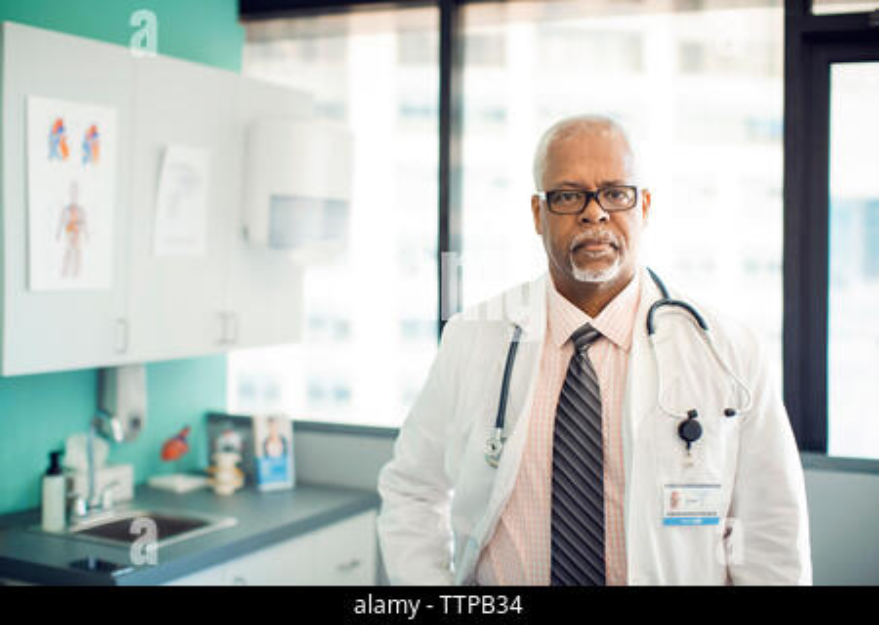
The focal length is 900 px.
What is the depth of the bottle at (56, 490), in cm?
225.0
